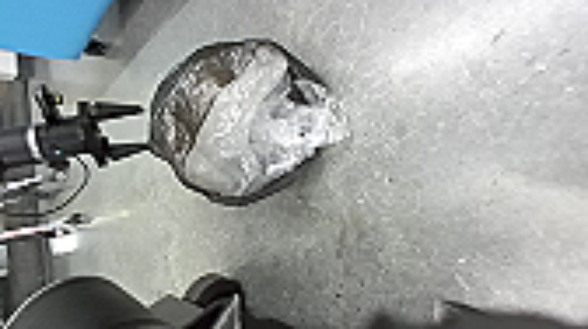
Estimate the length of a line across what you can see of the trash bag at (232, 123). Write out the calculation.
Actual size ≈ 26.2 cm
Edges: (177, 168), (302, 67)
Apparent size = √((302 − 177)² + (168 − 67)²) = 161 px
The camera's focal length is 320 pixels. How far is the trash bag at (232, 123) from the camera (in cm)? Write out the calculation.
Depth = focal length × actual size / apparent size = 320 × 26.2 / 161 = 52.1 cm
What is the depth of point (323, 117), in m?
0.558
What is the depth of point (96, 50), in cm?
128.4
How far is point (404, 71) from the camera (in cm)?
47.7
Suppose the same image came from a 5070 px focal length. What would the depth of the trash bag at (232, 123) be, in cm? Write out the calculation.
Depth = focal length × actual size / apparent size = 5070 × 26.2 / 161 = 825.1 cm
